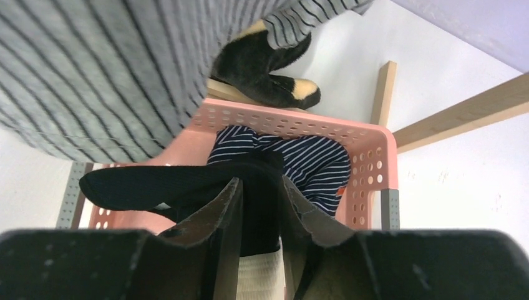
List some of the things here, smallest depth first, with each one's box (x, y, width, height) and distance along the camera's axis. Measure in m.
- wooden beam: [394, 73, 135, 80], 0.185 m
- black plush toy: [211, 21, 110, 88], 0.230 m
- wooden beam: [208, 79, 100, 34], 0.294 m
- pink plastic basket: [90, 99, 308, 134], 0.300 m
- striped navy cloth: [208, 126, 143, 91], 0.308 m
- wooden beam: [371, 61, 26, 66], 0.358 m

